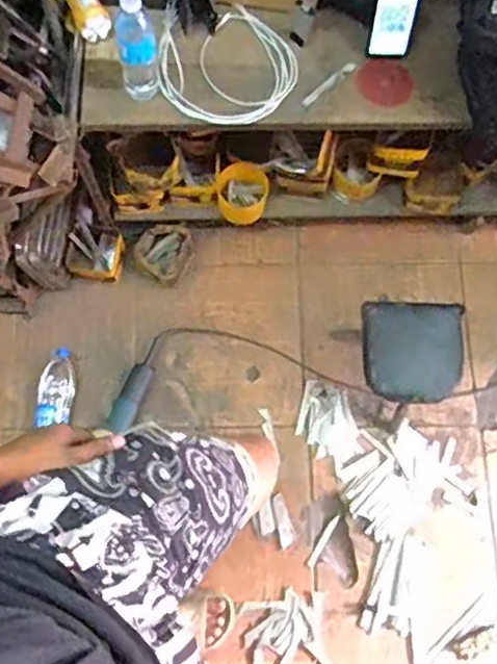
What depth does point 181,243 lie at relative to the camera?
5.035ft

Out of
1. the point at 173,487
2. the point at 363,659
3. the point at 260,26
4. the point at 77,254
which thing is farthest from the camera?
the point at 77,254

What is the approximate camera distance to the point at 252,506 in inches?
30.41

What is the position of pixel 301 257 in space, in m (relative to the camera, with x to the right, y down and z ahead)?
(0.129, -0.184, 1.577)

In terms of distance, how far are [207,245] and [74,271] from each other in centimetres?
32.7

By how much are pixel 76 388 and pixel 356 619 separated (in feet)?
2.659

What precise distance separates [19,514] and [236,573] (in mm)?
950

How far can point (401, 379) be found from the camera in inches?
50.75

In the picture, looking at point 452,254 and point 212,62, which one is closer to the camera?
point 212,62

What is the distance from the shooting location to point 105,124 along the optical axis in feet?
3.854

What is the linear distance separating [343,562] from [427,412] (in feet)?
1.283

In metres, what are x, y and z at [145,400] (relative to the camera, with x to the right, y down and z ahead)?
(-0.243, 0.160, 1.487)

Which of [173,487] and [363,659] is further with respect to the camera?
[363,659]

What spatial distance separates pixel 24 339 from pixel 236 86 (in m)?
0.761

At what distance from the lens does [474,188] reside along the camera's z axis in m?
1.476

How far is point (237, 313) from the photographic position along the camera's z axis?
5.124ft

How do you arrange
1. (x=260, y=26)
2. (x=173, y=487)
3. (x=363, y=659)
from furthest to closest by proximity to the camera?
(x=363, y=659) → (x=260, y=26) → (x=173, y=487)

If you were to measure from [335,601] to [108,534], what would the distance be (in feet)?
3.267

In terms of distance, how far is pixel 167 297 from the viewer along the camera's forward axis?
1.539 metres

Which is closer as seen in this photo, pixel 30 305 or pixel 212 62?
pixel 212 62

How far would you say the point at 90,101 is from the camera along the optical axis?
1.159 m

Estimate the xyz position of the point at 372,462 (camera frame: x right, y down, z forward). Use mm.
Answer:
(284, 298, 1466)

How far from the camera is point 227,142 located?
1438 mm
